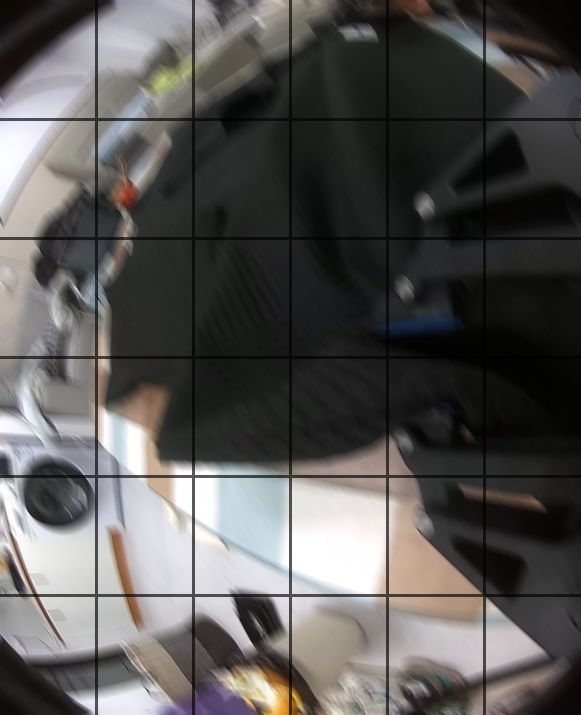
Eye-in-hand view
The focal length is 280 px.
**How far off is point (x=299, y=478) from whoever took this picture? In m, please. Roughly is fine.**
0.16 metres

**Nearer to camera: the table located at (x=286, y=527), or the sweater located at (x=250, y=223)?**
The table

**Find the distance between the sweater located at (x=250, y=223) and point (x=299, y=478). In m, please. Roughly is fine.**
0.18 metres

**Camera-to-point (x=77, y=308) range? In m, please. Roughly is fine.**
1.24 metres

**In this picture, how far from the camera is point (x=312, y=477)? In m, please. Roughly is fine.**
0.15 metres

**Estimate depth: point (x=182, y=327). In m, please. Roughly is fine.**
0.24 metres

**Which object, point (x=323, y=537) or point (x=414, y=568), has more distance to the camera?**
Point (x=323, y=537)

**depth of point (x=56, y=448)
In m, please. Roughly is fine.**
1.28 metres

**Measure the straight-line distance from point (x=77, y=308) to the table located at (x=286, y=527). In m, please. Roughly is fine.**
1.66 metres

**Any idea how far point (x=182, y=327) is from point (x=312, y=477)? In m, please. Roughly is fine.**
0.17 metres

